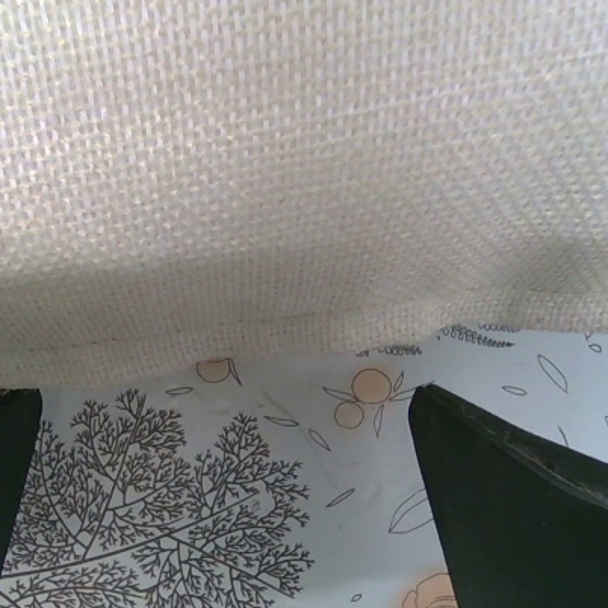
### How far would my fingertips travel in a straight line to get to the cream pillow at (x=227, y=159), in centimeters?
8.2

